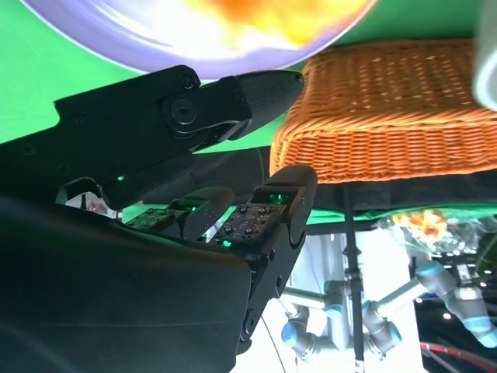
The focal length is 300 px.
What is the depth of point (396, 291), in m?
1.43
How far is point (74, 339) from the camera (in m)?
0.05
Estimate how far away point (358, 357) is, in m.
0.71
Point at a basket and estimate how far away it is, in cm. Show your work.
Position in the image: (381, 116)
Edge pixels: (286, 117), (478, 105)
Size in the image = sqrt((478 - 286)^2 + (117 - 105)^2) = 192 px
Physical size ≈ 13.3 cm
Depth = focal length * physical size / size in the image = 300 * 13.3 / 192 = 20.8 cm
